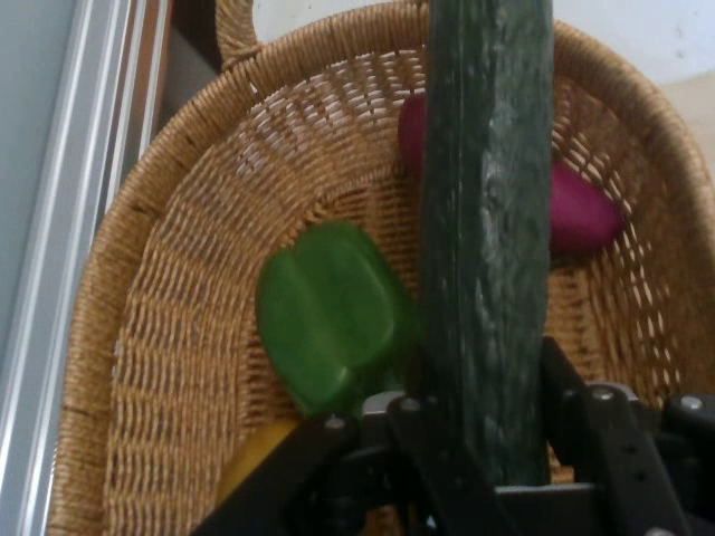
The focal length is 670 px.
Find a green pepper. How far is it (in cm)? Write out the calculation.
Pixel: (330, 315)
Endpoints: (271, 359), (399, 280)
Size in pixels = sqrt((399 - 271)^2 + (359 - 280)^2) = 150 px
Physical size ≈ 6.0 cm
Distance from the camera = focal length * physical size / size in pixels = 670 * 6.0 / 150 = 26.8 cm
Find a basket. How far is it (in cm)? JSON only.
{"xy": [168, 367], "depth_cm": 32.5}
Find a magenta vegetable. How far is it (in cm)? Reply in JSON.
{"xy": [582, 210], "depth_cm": 27.4}
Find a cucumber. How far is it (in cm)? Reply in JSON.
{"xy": [487, 223], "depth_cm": 15.9}
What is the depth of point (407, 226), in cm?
33.2
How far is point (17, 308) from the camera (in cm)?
38.4
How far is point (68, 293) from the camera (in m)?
0.385
